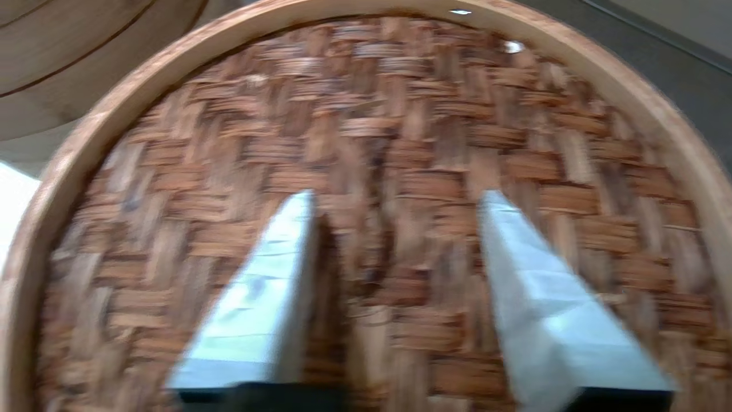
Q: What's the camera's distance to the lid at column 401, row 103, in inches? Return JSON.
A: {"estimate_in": 6.3}
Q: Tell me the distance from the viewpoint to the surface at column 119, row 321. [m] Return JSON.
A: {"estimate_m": 0.135}
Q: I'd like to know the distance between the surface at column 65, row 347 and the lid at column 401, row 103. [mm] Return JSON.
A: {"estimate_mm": 162}
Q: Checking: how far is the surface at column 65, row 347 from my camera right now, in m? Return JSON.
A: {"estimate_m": 0.135}
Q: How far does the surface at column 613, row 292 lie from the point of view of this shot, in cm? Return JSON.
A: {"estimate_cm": 12.4}
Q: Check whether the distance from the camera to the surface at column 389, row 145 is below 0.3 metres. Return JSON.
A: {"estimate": true}
